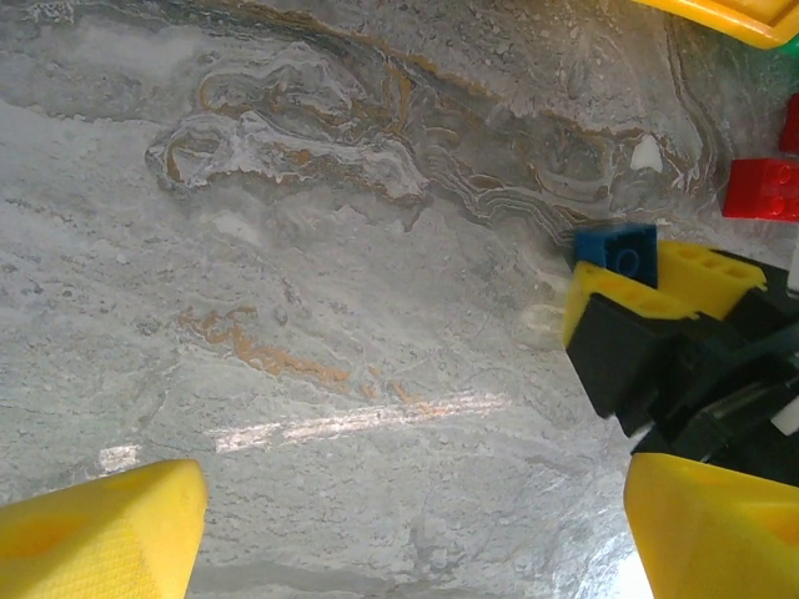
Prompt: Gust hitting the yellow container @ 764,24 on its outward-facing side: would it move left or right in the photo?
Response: left

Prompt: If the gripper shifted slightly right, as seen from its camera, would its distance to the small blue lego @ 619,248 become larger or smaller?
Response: smaller

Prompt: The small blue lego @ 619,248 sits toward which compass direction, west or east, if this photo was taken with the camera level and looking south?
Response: west

